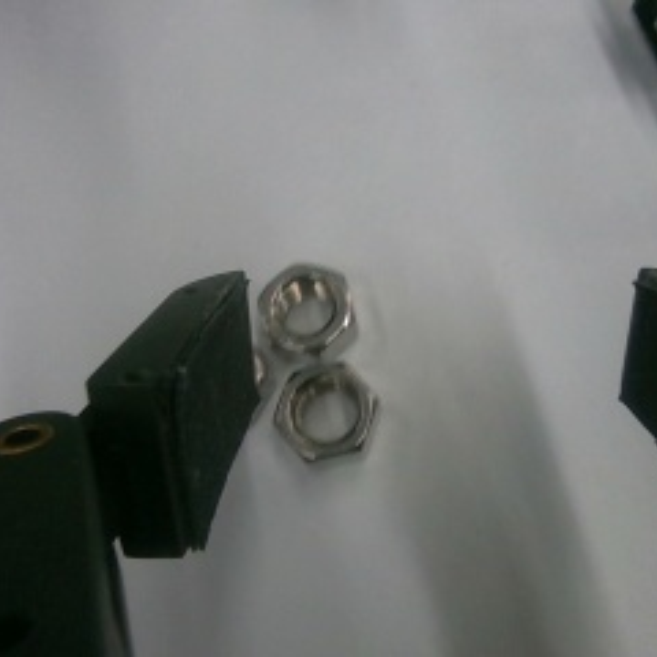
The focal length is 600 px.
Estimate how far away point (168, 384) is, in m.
0.071
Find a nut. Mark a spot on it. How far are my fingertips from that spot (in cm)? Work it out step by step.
Where the fingertips would meet: at (445, 362), depth ≈ 11.2 cm
Nut: at (321, 379), depth ≈ 13.5 cm
Ahead = object depth - fingertip depth = 13.5 - 11.2 = 2.3 cm
Right of the fingertips ≈ -2.6 cm
Down from the fingertips ≈ 0.5 cm
Straight-line distance = √(ahead² + right² + down²) = √(2.3² + (-2.6)² + 0.5²) = 3.5 cm
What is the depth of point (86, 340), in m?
0.147
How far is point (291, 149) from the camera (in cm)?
16.4
